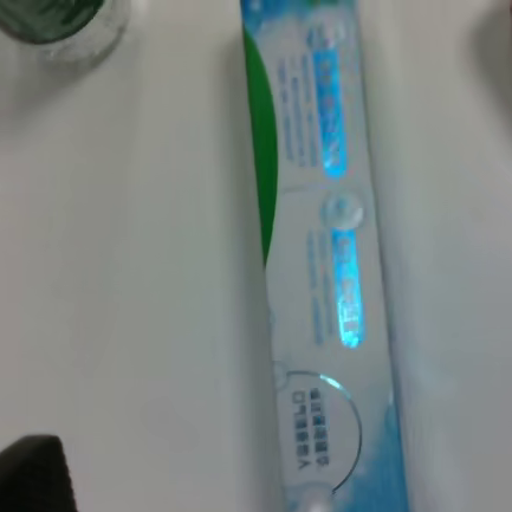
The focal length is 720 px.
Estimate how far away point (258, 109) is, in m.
0.281
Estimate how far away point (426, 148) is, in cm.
31.2
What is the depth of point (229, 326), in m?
0.315
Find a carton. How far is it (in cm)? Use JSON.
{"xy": [321, 273], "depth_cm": 26.8}
